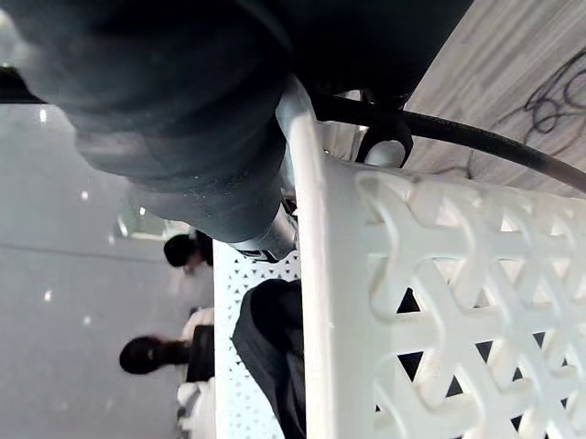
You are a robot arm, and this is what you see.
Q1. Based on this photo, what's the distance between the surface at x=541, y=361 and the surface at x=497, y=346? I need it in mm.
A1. approx. 21 millimeters

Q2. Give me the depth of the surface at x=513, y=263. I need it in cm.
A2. approx. 8.6 centimeters

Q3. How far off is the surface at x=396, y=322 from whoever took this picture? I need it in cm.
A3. approx. 6.3 centimeters

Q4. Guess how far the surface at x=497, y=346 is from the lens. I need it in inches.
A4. approx. 3.1 inches

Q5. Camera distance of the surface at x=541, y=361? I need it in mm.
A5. approx. 85 millimeters

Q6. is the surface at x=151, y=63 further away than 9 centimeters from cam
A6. no

